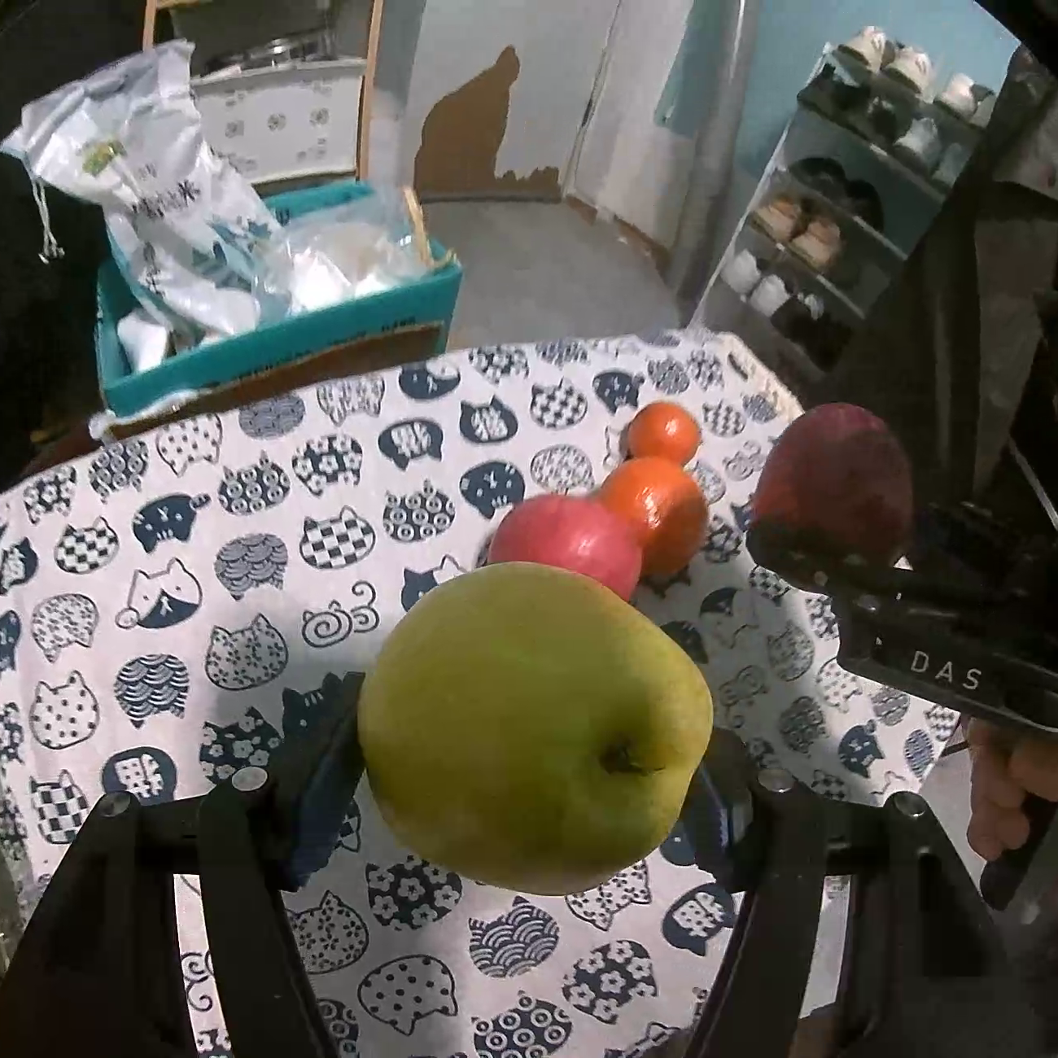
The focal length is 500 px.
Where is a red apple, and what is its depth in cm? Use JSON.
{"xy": [573, 534], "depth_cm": 21.9}
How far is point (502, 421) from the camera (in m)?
0.311
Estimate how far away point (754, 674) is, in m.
0.269
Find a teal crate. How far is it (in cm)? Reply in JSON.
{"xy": [423, 303], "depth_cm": 43.0}
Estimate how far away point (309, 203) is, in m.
0.475
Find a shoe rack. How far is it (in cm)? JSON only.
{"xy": [880, 233], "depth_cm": 61.8}
